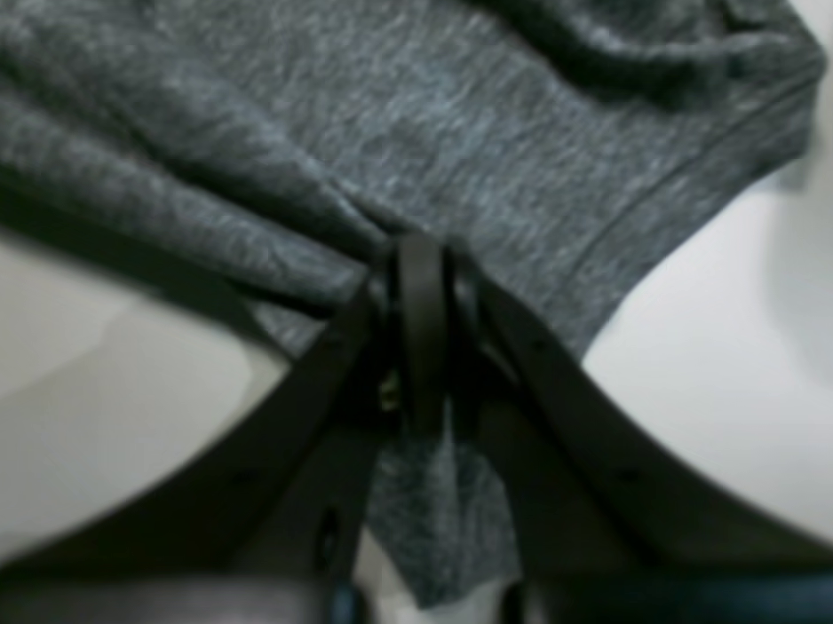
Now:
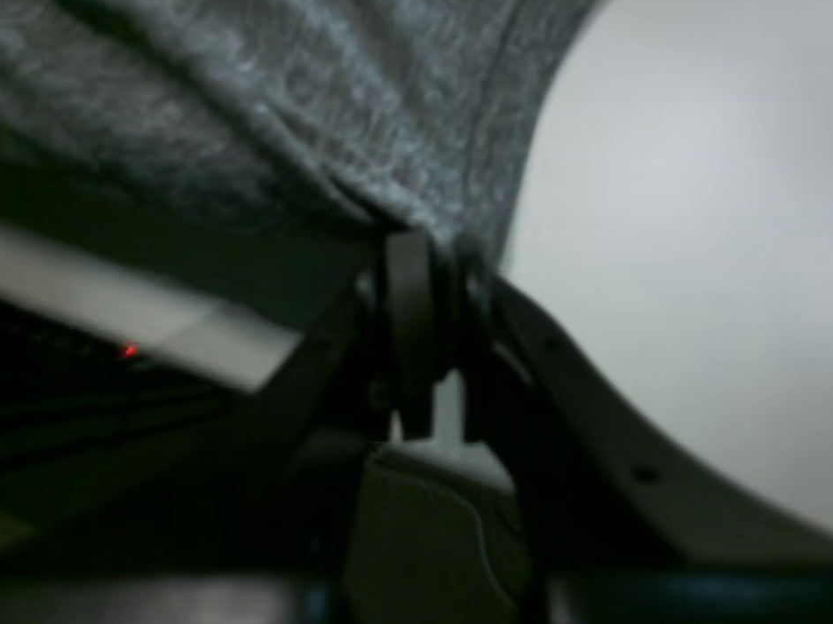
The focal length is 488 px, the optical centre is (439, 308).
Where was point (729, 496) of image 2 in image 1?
on the gripper
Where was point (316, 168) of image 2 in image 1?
moved
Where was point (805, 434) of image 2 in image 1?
out of view
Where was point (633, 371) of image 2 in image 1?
out of view
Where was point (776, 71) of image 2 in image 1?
hidden
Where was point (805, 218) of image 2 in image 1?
out of view
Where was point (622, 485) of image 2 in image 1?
on the gripper
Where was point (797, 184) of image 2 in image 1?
out of view
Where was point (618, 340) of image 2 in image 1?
out of view
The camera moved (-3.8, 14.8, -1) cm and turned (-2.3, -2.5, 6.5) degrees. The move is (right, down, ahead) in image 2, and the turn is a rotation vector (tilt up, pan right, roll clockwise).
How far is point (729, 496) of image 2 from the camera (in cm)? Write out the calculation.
Same point in image 1: it moves with the camera, so can't triangulate
Estimated depth ≈ 5.4 cm
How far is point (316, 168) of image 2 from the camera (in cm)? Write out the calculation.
Same point in image 1: it moved, so can't triangulate
Estimated depth ≈ 11.6 cm
